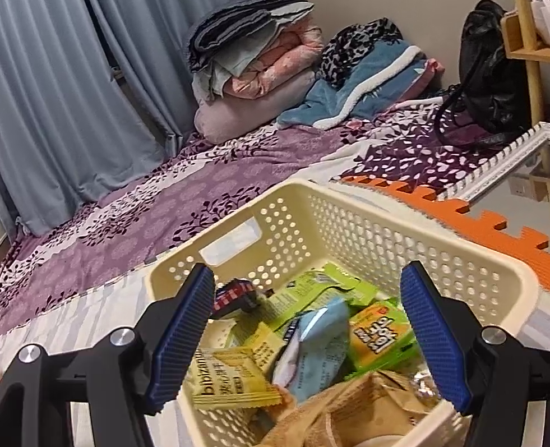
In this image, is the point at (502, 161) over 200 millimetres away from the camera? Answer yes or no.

Yes.

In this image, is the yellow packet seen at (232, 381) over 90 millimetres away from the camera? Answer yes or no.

Yes.

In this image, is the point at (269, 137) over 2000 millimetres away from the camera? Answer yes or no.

No.

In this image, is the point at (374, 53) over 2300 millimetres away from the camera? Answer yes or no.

No.

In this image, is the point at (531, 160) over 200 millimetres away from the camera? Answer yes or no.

Yes.

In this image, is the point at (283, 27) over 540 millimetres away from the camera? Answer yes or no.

Yes.

